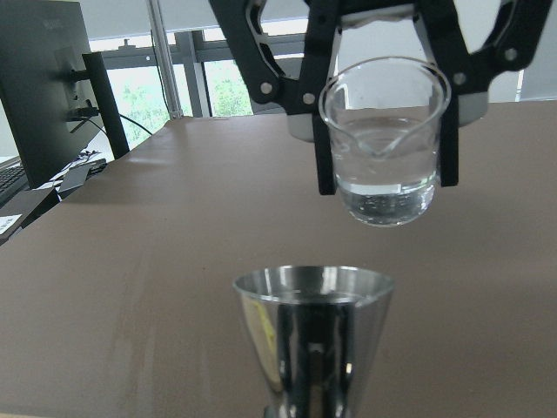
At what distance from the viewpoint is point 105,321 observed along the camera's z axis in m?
0.443

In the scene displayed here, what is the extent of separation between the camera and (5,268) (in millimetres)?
560

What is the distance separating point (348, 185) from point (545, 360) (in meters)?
0.291

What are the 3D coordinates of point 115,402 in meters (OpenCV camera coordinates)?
(-0.141, 0.165, 0.348)

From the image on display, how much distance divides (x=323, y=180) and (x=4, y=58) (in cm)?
68.4

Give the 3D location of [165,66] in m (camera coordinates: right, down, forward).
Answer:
(-0.322, -0.412, 1.152)

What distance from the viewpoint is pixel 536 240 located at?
1.659 feet

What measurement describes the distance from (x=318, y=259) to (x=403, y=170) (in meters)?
0.348

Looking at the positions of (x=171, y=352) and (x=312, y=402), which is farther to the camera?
(x=171, y=352)

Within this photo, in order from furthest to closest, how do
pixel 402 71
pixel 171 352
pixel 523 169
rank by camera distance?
pixel 523 169 → pixel 171 352 → pixel 402 71

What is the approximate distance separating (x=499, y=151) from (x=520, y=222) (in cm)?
28.2

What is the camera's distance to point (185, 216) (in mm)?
655

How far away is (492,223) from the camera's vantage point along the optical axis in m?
0.553

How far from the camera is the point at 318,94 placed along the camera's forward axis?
18.7cm

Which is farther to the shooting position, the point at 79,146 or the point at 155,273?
the point at 79,146

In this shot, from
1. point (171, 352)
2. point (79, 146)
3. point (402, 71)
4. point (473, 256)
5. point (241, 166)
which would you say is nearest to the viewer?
point (402, 71)

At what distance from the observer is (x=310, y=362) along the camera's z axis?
177mm

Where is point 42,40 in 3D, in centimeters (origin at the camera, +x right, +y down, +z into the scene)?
(-46.5, -33.5, 79.0)

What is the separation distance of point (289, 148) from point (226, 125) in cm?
29.2

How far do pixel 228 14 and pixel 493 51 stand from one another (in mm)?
115

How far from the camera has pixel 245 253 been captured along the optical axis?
53.9cm

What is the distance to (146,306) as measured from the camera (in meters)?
0.460

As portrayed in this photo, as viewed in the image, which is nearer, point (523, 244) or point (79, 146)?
point (523, 244)
